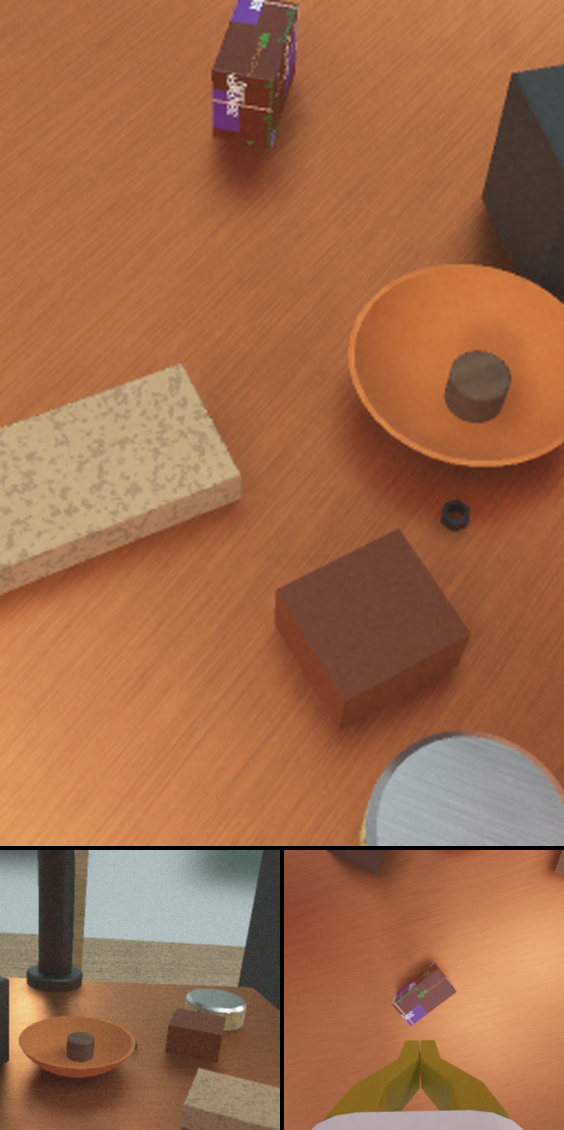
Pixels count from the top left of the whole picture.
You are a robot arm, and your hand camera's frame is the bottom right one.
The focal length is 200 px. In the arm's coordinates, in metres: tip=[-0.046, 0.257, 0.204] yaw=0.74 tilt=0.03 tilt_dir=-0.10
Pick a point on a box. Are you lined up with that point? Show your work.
Box: at (423, 994)
Spot straight below the gripper: (420, 994)
Offset right in the image ≈ 0.003 m
Offset up in the image ≈ 0.002 m
Image right, in the arm's axes = (cos(yaw), sin(yaw)) = (cos(0.74), sin(0.74)) = (0.738, 0.674)
Image up, in the arm's axes = (-sin(yaw), cos(yaw)) = (-0.674, 0.738)
Move = offset right × image right + offset up × image up = 0.003 × (0.738, 0.674) + 0.002 × (-0.674, 0.738) = (0.001, 0.003) m
Goal = tip + move = (-0.046, 0.257) + (0.001, 0.003) = (-0.045, 0.260) m
Distance to move = √(0.001² + 0.003²) = 0.003 m
Lined up (within 0.02 m)? 0.003 < 0.02, so yes
